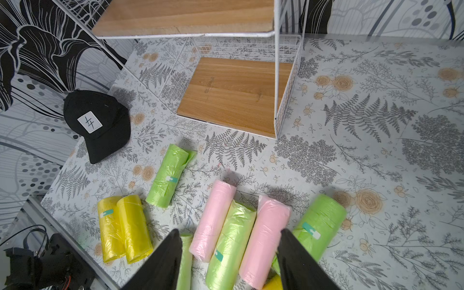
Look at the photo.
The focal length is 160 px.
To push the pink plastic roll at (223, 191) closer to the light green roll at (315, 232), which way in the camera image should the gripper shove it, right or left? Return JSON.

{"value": "right"}

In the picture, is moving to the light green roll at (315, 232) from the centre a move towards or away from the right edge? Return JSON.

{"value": "towards"}

